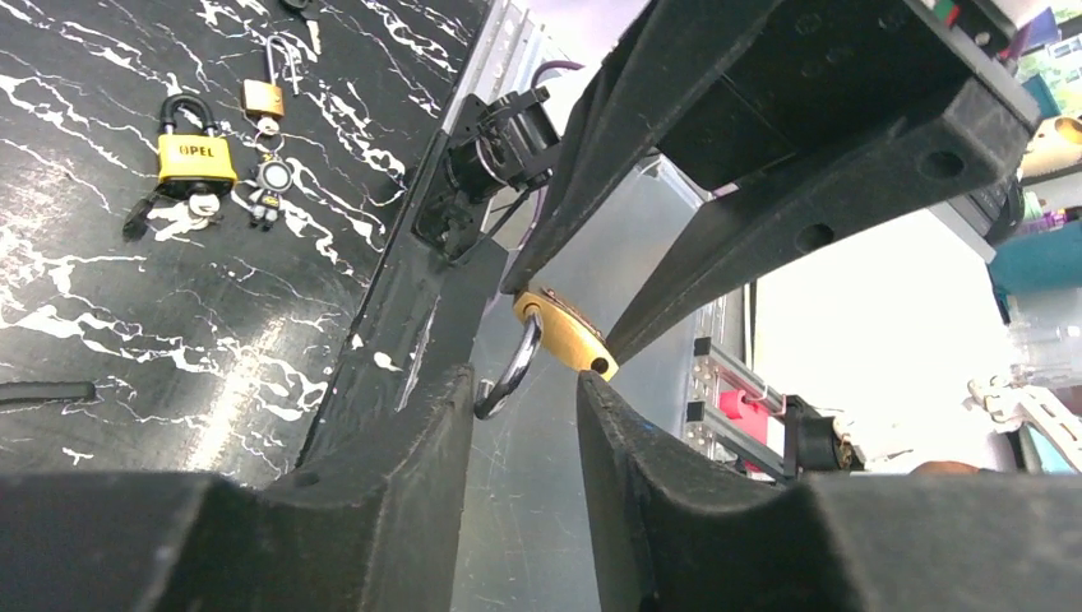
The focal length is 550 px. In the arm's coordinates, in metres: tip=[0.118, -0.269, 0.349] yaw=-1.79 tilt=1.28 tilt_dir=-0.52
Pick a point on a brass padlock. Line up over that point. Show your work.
Brass padlock: pixel (573, 341)
Going straight down, the gripper lands at: (191, 432)
Gap right in the picture ~ 0.018 m
Gap up in the picture ~ 0.012 m
Picture right, in the arm's axes = (cos(yaw), sin(yaw)) = (cos(-1.79), sin(-1.79)) = (-0.217, -0.976)
Picture up, in the arm's axes = (-sin(yaw), cos(yaw)) = (0.976, -0.217)
Move = gap right * picture right + gap up * picture up = 0.018 * (-0.217, -0.976) + 0.012 * (0.976, -0.217) = (0.008, -0.020) m
New position = tip + move = (0.118, -0.269) + (0.008, -0.020) = (0.126, -0.289) m
Length of the move = sqrt(0.008**2 + (-0.020)**2) = 0.022 m
Lined up before moving (within 0.02 m)? 0.022 >= 0.02, so no
